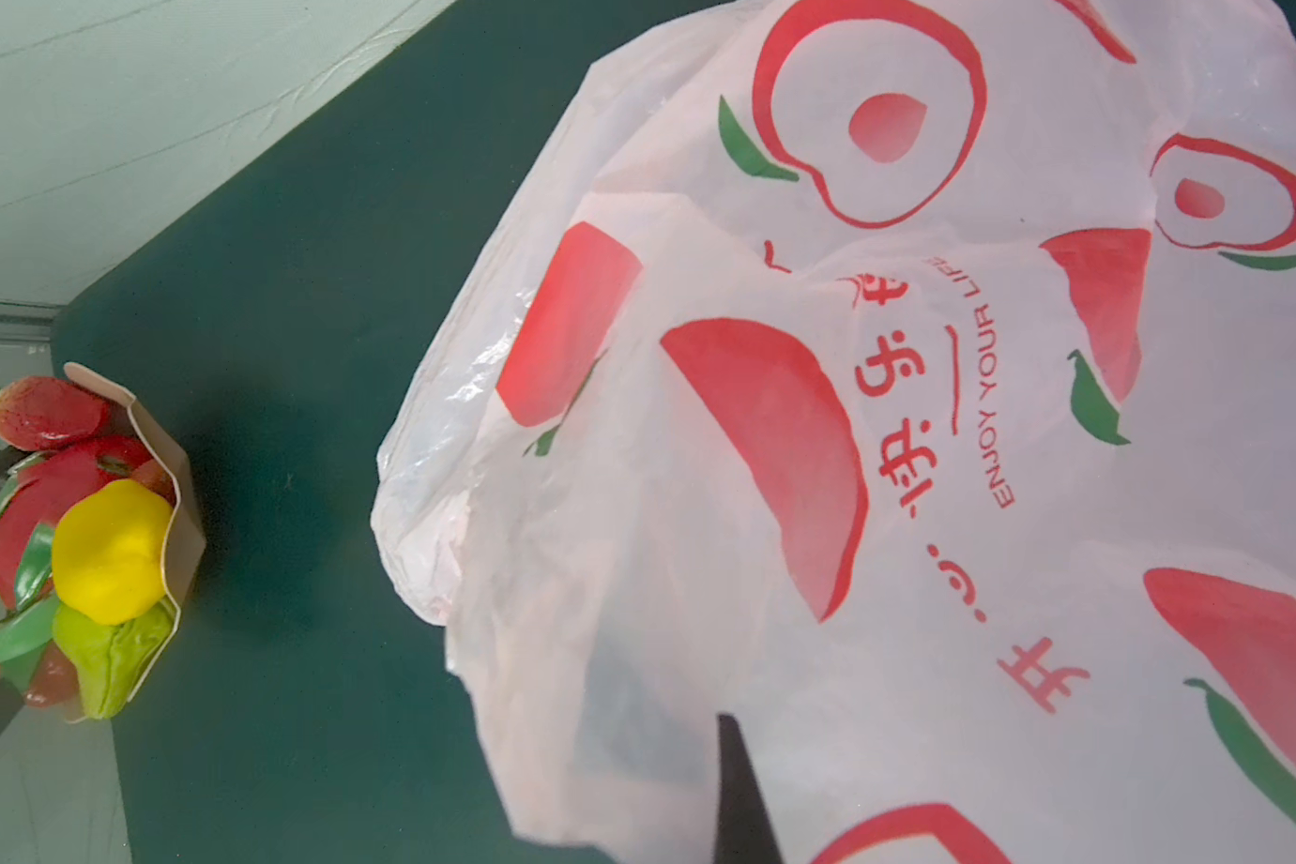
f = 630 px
What sign is the lemon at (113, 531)'s horizontal offset from centre if leftward counts as positive, negative or positive?
=> Positive
Sweeping sideways from the photo's centre, which direction gets you to the green fruit at (106, 652) before you hit the edge, right or left?
=> Left
Is the right half of the image free of the lemon?
=> Yes
